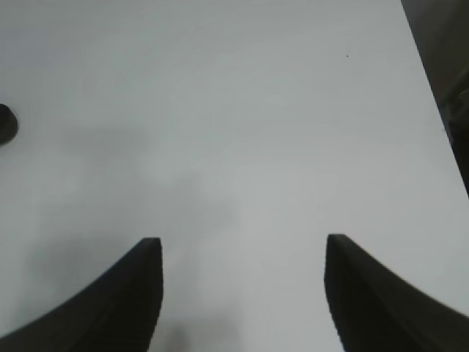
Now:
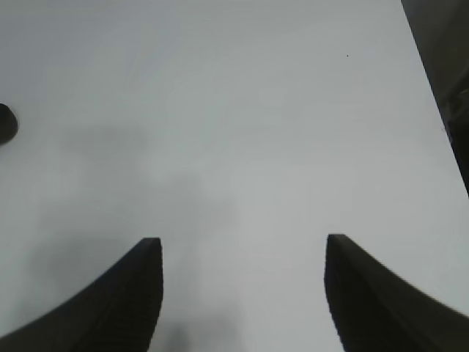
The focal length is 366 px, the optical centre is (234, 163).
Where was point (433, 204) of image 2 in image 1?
[433, 204]
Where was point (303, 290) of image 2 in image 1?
[302, 290]
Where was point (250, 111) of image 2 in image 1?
[250, 112]
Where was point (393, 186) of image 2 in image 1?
[393, 187]
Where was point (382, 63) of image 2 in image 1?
[382, 64]
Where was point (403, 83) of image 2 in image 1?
[403, 84]
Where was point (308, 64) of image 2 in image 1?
[309, 64]
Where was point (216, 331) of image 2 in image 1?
[216, 331]
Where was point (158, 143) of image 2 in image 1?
[158, 143]
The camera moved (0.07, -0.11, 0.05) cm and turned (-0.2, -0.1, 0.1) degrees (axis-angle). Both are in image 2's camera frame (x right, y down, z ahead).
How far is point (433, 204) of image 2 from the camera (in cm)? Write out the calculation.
Same point in image 1: (433, 204)
Lens distortion: small
Without the rotation = (433, 204) rotated by (0.2, 0.1, -0.1) degrees = (434, 202)
Parallax in y = 202 - 204 = -2 px, too small to triangulate
Depth ≈ 38.5 cm
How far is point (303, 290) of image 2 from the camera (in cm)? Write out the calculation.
Same point in image 1: (302, 290)
Lens distortion: small
Without the rotation = (302, 290) rotated by (0.2, 0.1, -0.1) degrees = (303, 288)
Parallax in y = 288 - 290 = -2 px, too small to triangulate
Depth ≈ 33.3 cm
